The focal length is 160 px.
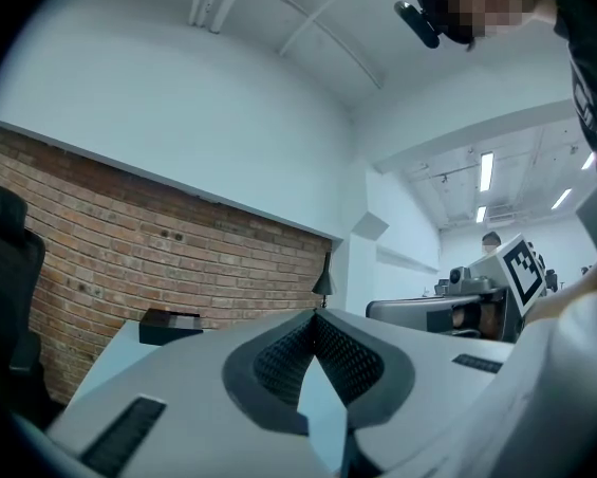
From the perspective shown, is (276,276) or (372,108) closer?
(276,276)

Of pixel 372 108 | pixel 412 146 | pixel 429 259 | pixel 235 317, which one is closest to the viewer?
pixel 235 317

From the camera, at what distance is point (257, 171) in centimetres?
83.1

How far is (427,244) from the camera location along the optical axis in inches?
121.81

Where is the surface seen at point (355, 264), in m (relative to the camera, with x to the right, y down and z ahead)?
(0.437, 0.204, 1.172)

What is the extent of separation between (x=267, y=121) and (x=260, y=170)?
1.287ft

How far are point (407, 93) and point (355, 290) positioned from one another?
193.3 cm

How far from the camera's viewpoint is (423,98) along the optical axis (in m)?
0.868

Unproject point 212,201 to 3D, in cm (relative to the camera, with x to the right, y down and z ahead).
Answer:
(-46.0, -19.6, 79.3)

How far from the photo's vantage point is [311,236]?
1.194 m

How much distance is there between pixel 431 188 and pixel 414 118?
2647 millimetres

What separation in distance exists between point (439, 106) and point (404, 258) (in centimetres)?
210.2

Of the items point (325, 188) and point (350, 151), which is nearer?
point (325, 188)

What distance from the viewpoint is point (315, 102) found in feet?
4.003

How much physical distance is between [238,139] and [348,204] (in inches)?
36.03

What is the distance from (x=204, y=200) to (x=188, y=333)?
62.8 centimetres

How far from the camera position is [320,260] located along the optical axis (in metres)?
1.225

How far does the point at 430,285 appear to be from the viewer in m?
3.463

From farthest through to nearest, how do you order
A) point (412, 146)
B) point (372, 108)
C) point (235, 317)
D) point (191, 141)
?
point (372, 108) → point (412, 146) → point (235, 317) → point (191, 141)

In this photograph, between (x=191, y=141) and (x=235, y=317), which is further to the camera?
(x=235, y=317)

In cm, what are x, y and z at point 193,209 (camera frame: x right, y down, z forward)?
(-53.9, -14.3, 74.2)

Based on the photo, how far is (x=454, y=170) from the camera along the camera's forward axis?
2.038 meters

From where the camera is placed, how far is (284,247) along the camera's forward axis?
3.433 ft
